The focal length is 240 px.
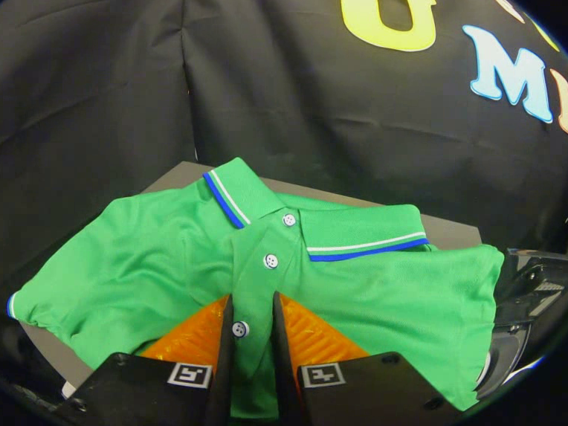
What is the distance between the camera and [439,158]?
633 mm

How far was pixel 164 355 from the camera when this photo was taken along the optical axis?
0.241ft

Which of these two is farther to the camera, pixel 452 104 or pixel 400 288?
pixel 452 104

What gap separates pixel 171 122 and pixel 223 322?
0.675m

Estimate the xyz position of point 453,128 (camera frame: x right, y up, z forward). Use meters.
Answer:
(0.522, 0.280, 0.558)

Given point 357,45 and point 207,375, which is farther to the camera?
point 357,45

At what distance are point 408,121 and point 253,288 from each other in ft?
2.313

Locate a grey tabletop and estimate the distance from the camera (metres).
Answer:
(450, 232), 0.207 metres

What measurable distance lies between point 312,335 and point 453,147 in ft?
2.526

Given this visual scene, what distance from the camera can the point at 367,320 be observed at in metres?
0.127

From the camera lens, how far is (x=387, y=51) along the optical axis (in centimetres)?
49.1

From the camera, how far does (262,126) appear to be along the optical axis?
719 millimetres

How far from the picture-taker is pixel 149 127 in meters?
0.546

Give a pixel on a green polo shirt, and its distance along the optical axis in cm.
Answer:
[387,300], 13.6 cm

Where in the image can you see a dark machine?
(535, 285)

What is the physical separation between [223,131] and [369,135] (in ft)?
1.505

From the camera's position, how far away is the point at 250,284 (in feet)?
0.485

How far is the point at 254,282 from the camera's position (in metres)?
0.149

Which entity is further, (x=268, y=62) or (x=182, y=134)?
(x=182, y=134)

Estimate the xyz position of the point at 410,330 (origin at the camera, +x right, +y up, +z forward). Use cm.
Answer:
(7.9, -8.2, 11.7)
